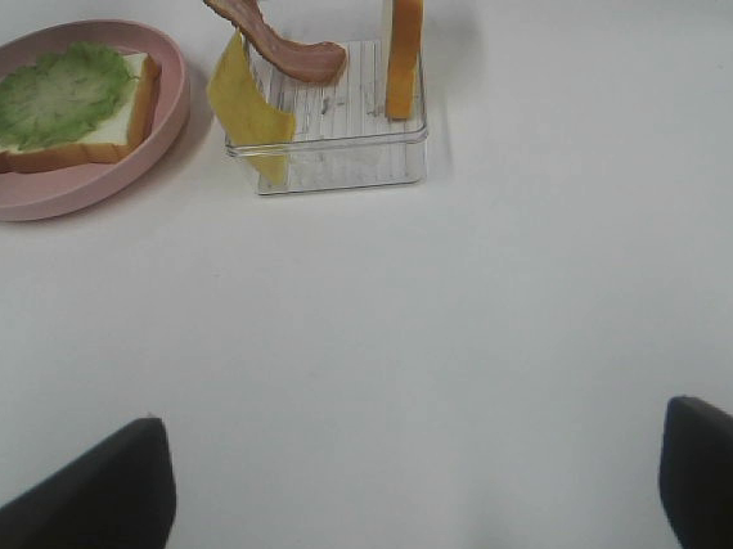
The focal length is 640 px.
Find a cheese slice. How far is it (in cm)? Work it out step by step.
Location: (399, 64)
Endpoints: (383, 59), (417, 59)
Apparent span = 417 − 383 = 34 px
Physical span ≈ 2.3 cm
Distance from the camera = focal length × physical span / apparent span = 640 × 2.3 / 34 = 43.3 cm
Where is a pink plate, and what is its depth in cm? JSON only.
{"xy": [50, 193], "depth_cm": 46.1}
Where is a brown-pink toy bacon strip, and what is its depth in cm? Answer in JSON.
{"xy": [316, 63], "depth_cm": 51.8}
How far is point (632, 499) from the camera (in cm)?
31.3
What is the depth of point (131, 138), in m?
0.466
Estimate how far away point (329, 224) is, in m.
0.429
